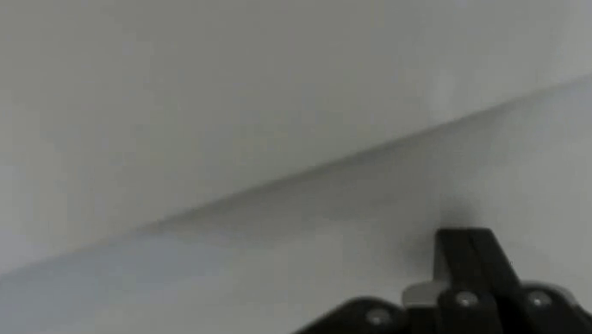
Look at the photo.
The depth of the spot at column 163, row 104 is 5.7 inches.
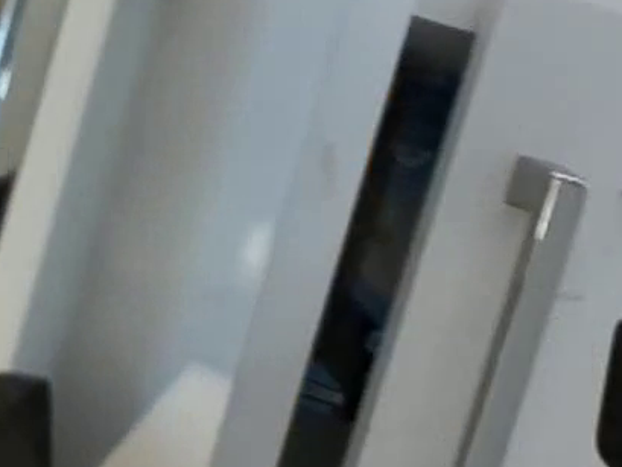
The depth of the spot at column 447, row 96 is 16.1 inches.
